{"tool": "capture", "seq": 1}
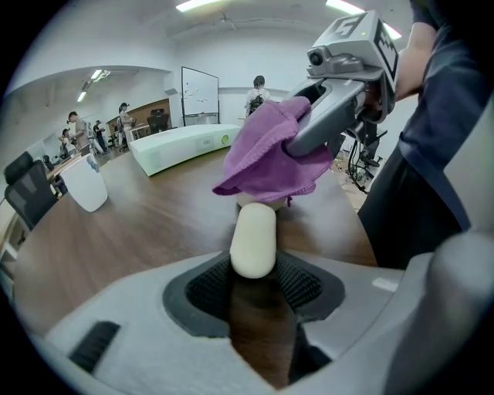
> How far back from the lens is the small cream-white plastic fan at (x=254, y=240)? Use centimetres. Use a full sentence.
The small cream-white plastic fan at (x=254, y=240) appears at a camera distance of 9.7 centimeters.
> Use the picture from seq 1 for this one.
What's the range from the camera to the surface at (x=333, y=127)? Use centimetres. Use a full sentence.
The estimated depth of the surface at (x=333, y=127) from the camera is 8.0 centimeters.
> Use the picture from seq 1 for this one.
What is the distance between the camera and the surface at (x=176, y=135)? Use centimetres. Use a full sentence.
Along the camera's viewing axis, the surface at (x=176, y=135) is 25.5 centimeters out.
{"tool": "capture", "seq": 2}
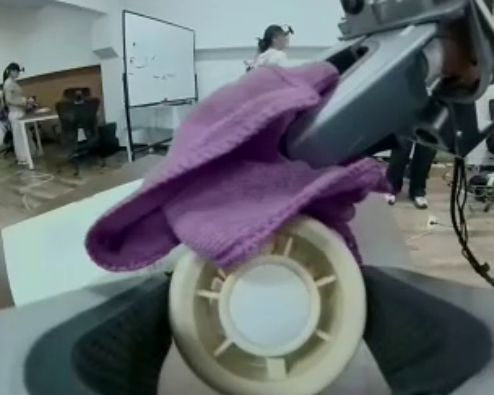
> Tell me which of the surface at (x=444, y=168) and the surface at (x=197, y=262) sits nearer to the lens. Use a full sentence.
From the camera's viewpoint, the closer of the surface at (x=444, y=168) and the surface at (x=197, y=262) is the surface at (x=197, y=262).
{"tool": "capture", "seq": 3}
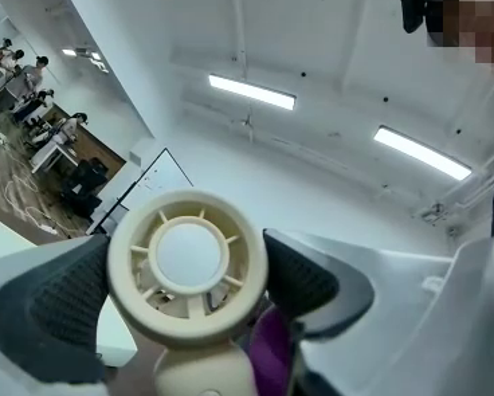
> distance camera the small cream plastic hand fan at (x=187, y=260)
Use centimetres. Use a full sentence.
The picture puts the small cream plastic hand fan at (x=187, y=260) at a depth of 8.3 centimeters.
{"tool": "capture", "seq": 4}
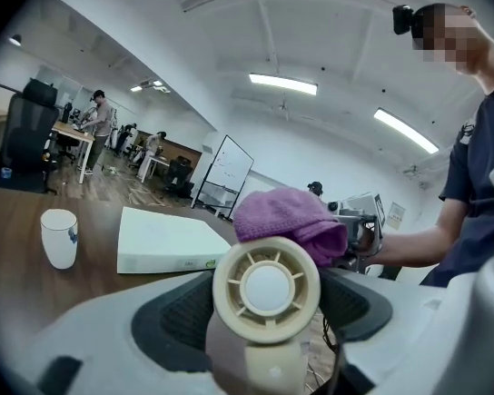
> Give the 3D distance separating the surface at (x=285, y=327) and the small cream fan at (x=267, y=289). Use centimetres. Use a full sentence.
Measured in 3D, the distance from the surface at (x=285, y=327) to the small cream fan at (x=267, y=289) is 2.6 centimeters.
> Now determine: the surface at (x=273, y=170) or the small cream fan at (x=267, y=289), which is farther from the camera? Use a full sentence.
Comparing the small cream fan at (x=267, y=289) and the surface at (x=273, y=170), the more distant object is the surface at (x=273, y=170).
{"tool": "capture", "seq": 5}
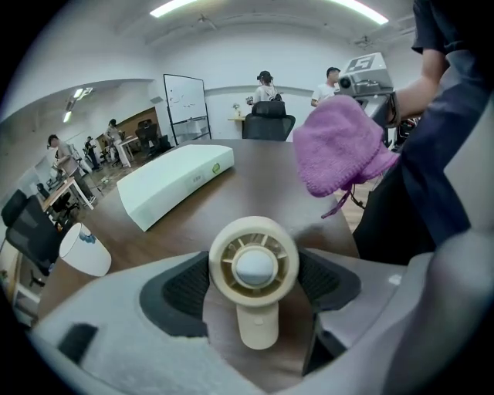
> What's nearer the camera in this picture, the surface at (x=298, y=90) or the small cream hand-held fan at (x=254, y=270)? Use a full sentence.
Weighing the surface at (x=298, y=90) against the small cream hand-held fan at (x=254, y=270) for camera distance, the nearer is the small cream hand-held fan at (x=254, y=270).
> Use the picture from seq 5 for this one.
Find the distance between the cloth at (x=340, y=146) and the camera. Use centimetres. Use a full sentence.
The distance between the lens and the cloth at (x=340, y=146) is 6.6 centimeters.
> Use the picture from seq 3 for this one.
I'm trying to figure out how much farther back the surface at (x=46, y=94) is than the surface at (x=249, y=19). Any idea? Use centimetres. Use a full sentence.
How much farther the surface at (x=46, y=94) is than the surface at (x=249, y=19) from the camera: 83.0 centimeters.
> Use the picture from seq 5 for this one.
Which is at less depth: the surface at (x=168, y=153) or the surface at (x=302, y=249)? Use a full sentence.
The nearer to the camera, of the surface at (x=168, y=153) and the surface at (x=302, y=249), is the surface at (x=302, y=249).
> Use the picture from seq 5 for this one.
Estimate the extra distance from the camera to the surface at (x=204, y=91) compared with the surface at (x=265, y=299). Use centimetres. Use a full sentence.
Behind the surface at (x=265, y=299), at a greater camera distance, sits the surface at (x=204, y=91), by 212.0 centimeters.
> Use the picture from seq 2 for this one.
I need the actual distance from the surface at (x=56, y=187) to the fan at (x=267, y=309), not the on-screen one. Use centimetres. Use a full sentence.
Going straight from the surface at (x=56, y=187) to the fan at (x=267, y=309) covers 312.7 centimeters.
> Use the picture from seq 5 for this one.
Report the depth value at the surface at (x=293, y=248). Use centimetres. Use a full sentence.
The surface at (x=293, y=248) sits 7.6 centimeters from the camera.
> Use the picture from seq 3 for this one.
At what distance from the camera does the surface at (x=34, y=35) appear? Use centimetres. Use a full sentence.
The estimated depth of the surface at (x=34, y=35) from the camera is 183.7 centimeters.
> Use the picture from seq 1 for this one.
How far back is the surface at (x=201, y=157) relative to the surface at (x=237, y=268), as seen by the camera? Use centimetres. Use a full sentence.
Behind the surface at (x=237, y=268), at a greater camera distance, sits the surface at (x=201, y=157), by 20.8 centimeters.
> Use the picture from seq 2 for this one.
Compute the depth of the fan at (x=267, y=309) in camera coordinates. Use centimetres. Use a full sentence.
The picture puts the fan at (x=267, y=309) at a depth of 8.1 centimeters.
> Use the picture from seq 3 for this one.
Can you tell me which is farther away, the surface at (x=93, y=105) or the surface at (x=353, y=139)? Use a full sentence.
Of the surface at (x=93, y=105) and the surface at (x=353, y=139), the more distant from the viewpoint is the surface at (x=93, y=105).
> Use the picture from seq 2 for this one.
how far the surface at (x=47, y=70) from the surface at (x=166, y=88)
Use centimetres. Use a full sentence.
The surface at (x=47, y=70) and the surface at (x=166, y=88) sit about 272.4 centimeters from each other.
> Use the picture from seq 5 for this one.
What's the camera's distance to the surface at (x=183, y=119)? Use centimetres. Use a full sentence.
The camera's distance to the surface at (x=183, y=119) comes out to 186.7 centimeters.
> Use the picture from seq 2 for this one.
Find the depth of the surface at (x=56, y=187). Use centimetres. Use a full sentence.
The estimated depth of the surface at (x=56, y=187) from the camera is 237.7 centimeters.
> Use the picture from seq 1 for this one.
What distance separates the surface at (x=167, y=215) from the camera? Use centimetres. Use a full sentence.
The surface at (x=167, y=215) appears at a camera distance of 14.0 centimeters.
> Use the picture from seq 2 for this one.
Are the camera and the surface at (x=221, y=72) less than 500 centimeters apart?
yes
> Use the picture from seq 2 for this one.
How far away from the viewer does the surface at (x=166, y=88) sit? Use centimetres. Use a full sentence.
The range from the camera to the surface at (x=166, y=88) is 249.8 centimeters.
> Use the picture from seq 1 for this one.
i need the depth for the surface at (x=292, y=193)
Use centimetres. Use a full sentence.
The surface at (x=292, y=193) has a depth from the camera of 10.8 centimeters.
